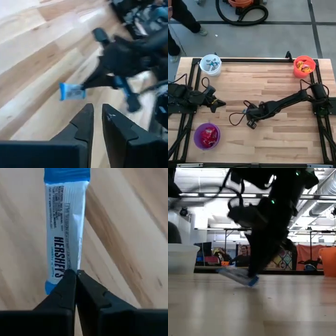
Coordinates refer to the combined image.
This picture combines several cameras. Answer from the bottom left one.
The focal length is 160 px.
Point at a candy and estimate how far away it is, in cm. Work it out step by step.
Pixel: (65, 223)
Edges: (46, 228), (83, 228)
Apparent size = 83 − 46 = 37 px
Real size ≈ 2.5 cm
Distance = focal length × real size / apparent size = 160 × 2.5 / 37 = 10.8 cm
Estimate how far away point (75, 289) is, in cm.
7.7
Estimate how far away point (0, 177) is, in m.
0.142
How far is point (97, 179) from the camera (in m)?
0.131
